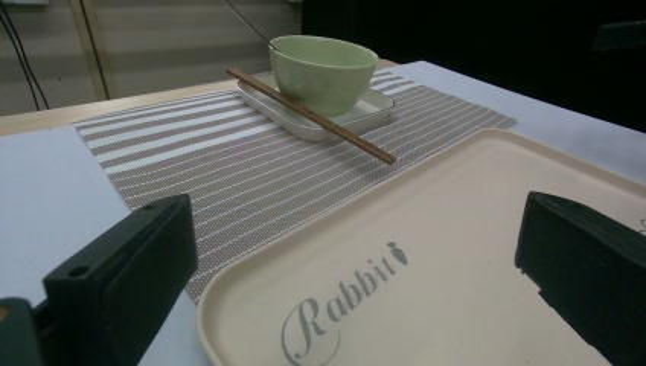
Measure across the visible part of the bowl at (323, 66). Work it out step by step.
Real size ≈ 10.5 cm
Opposite edges: (270, 53), (365, 89)
Size in pixels = √((365 - 270)² + (89 - 53)²) = 102 px
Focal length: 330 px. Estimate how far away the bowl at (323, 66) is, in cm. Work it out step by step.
Depth = focal length · real size / size in pixels = 330 · 10.5 / 102 = 34.0 cm
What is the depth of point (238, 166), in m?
0.28
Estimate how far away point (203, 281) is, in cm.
18.3
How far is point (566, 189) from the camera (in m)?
0.31
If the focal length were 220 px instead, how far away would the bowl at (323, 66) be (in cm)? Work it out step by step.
Depth = focal length · real size / size in pixels = 220 · 10.5 / 102 = 22.6 cm
